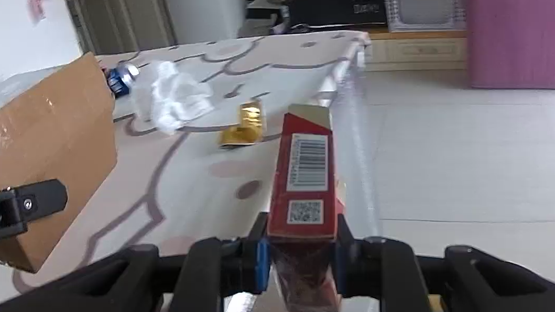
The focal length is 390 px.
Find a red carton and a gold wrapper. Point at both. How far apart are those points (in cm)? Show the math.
Red carton: at (304, 181), depth: about 12.4 cm
Gold wrapper: at (243, 129), depth: about 41.4 cm
Gap in the image plane: about 6.6 cm
Depth gap = 41.4 - 12.4 = 29.0 cm
Straight-line distance = sqrt(gap in the image plane^2 + depth gap^2) = sqrt(6.6^2 + 29.0^2) = 29.7 cm
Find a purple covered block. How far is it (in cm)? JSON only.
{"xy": [532, 14], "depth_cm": 160.1}
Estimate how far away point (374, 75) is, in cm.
225.4
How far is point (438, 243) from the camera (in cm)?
115.7
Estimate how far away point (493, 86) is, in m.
1.849
